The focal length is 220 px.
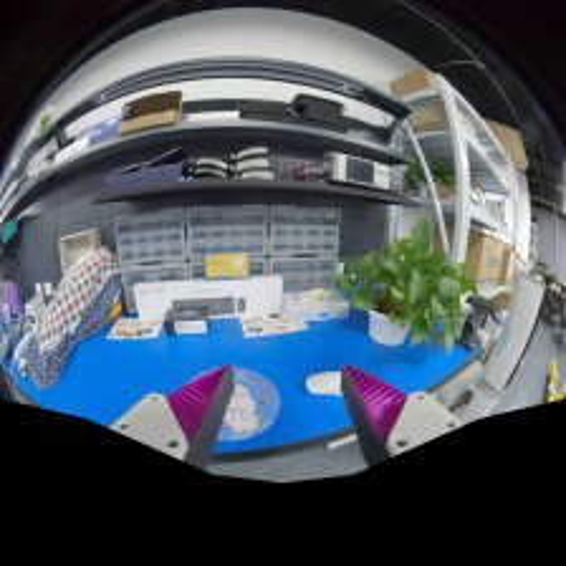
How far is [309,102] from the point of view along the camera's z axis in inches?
25.73

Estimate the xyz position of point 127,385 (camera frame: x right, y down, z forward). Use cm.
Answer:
(-37.5, 24.8, 38.4)

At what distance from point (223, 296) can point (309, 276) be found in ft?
1.11

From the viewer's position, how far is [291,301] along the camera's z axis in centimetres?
74.2

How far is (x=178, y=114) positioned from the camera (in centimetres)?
52.7

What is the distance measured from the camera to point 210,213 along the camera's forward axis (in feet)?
2.26

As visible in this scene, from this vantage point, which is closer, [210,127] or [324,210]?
[210,127]

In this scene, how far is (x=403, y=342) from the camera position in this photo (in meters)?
0.60

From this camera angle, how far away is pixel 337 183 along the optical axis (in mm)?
642

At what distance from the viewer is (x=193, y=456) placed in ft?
0.20

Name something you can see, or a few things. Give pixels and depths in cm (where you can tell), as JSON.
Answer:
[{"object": "striped cloth", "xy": [64, 324]}, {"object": "round whitish disc", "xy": [253, 405], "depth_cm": 39.2}, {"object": "blue mat", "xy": [152, 375], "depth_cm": 44.0}]

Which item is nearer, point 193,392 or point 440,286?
point 193,392

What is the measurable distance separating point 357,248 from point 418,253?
1.826 feet

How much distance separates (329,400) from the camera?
0.41 metres

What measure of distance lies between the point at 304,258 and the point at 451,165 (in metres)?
1.14

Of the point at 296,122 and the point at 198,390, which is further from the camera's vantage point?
the point at 296,122

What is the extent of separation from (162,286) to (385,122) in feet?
4.50

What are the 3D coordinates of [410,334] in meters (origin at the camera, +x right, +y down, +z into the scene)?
(0.429, 0.177, 0.644)
